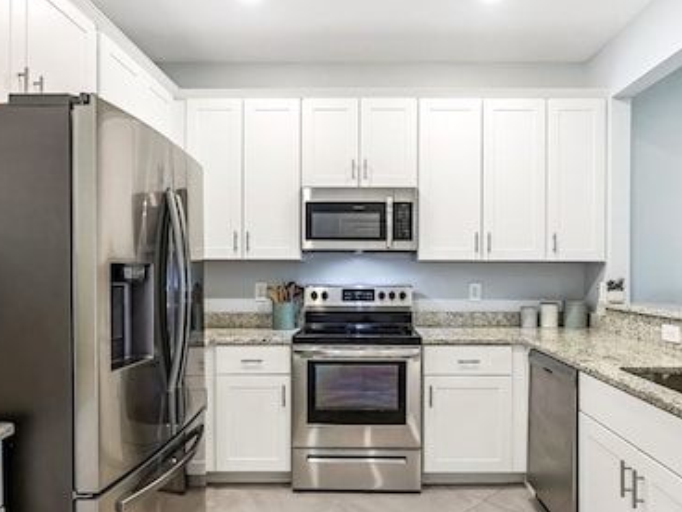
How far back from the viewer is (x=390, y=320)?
11.5ft

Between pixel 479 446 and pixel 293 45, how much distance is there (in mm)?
2705

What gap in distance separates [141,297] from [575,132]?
9.27 ft

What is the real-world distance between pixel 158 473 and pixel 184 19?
2442mm

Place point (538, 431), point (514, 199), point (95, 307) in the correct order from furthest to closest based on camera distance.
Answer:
1. point (514, 199)
2. point (538, 431)
3. point (95, 307)

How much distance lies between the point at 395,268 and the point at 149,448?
228cm

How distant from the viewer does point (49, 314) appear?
4.83 feet

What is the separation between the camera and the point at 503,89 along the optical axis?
3427 mm

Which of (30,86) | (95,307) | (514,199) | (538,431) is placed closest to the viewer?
(95,307)

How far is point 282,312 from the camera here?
11.7ft

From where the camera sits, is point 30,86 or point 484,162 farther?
point 484,162

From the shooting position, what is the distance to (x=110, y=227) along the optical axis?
1562mm

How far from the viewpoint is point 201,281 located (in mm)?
2386

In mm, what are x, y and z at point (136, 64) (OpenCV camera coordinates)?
(-1062, -994, 2874)

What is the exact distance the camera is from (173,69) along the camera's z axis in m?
3.80

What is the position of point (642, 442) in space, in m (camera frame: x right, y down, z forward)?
(1.03, 0.64, 1.78)

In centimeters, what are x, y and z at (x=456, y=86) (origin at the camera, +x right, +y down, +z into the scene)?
(81, -117, 373)

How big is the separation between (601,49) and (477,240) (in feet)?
4.84

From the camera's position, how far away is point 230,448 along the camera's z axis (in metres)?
3.15

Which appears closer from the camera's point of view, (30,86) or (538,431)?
(30,86)

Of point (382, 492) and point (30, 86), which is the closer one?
point (30, 86)

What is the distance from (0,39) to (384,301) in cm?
243

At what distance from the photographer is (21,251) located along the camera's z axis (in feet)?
4.88
